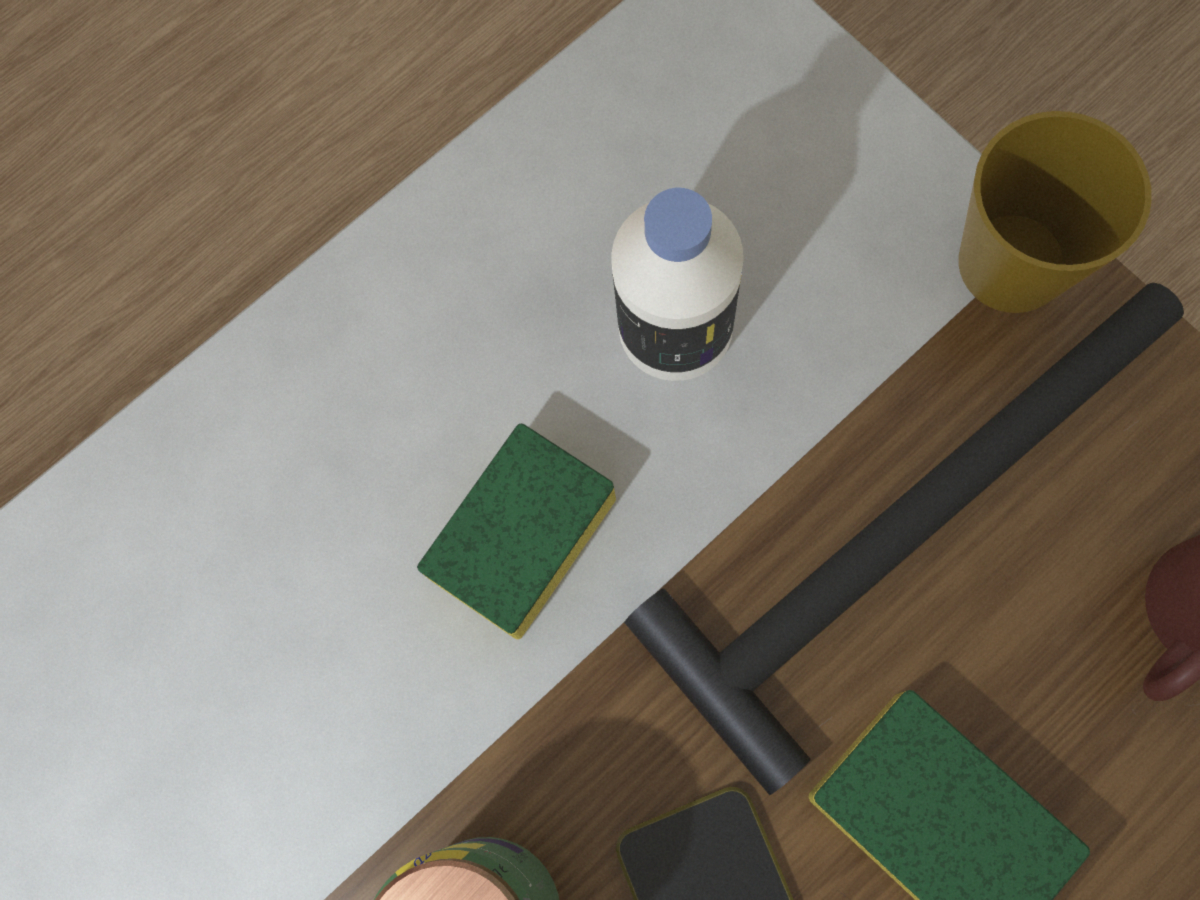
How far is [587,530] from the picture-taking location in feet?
2.090

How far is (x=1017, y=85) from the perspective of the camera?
148.0cm

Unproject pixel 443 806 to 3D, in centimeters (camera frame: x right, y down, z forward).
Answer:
(-7.9, 17.9, 63.0)

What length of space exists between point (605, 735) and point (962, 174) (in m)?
0.366

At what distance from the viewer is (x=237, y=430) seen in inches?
26.99

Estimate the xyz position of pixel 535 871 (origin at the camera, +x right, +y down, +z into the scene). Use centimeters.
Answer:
(-3.0, 19.4, 57.7)

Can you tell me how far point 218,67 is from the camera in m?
1.541

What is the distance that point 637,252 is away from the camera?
1.889ft

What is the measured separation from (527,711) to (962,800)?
21.6 centimetres

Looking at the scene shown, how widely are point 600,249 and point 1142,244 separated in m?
0.957

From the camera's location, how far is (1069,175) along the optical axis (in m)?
0.644

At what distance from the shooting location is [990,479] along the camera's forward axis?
637 mm

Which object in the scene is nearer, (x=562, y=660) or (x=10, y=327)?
(x=562, y=660)

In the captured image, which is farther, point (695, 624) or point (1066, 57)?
point (1066, 57)

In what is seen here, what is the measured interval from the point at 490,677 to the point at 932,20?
116.3 centimetres

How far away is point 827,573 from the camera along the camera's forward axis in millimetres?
625

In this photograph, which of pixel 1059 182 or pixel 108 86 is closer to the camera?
pixel 1059 182

